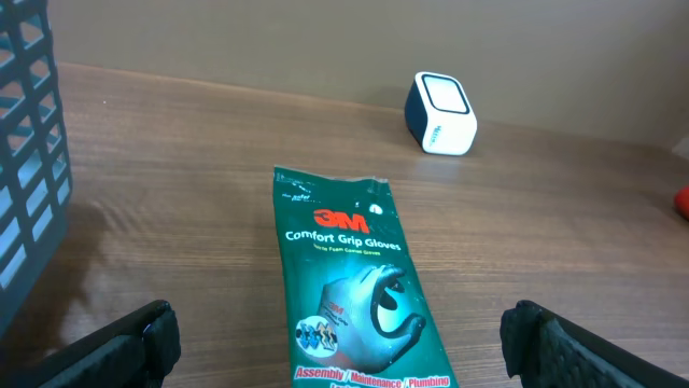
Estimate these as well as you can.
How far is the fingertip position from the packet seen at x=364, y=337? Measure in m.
around 0.170 metres
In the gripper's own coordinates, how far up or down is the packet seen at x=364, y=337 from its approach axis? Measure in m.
0.130 metres down
